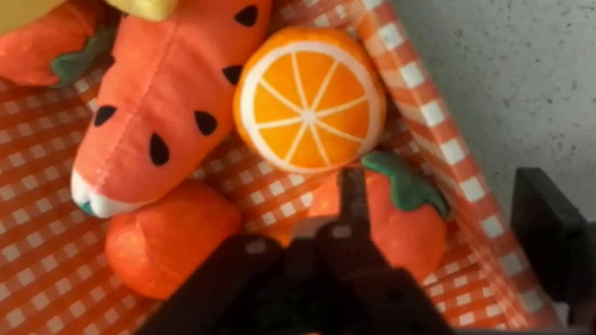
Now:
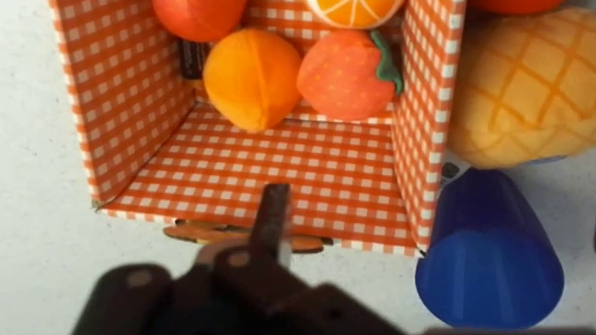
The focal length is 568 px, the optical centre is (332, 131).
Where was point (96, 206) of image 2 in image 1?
out of view
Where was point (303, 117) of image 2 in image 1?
out of view
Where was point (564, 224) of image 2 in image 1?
out of view
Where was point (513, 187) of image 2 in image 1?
out of view
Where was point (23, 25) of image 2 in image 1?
out of view
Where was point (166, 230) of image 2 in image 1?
out of view
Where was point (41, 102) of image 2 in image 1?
out of view
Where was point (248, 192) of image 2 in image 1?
out of view
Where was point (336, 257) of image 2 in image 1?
out of view
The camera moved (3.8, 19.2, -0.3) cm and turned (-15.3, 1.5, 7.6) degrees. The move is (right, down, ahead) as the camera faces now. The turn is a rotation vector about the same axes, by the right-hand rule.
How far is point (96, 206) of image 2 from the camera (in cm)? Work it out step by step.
Same point in image 1: out of view, so can't triangulate
Depth by eye ≈ 30.2 cm
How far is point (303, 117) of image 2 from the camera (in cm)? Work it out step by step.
Same point in image 1: out of view, so can't triangulate
Depth by eye ≈ 36.6 cm
